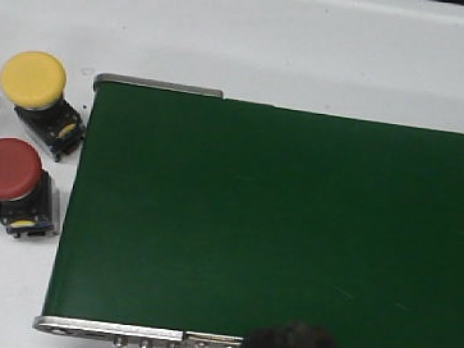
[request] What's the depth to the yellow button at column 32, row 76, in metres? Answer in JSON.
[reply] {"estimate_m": 0.377}
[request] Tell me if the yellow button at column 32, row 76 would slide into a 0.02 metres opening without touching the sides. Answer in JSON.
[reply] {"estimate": false}
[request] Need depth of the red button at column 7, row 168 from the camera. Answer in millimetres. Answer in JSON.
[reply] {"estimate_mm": 354}
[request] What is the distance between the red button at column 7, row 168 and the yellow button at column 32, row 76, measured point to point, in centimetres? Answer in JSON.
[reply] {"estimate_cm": 6.2}
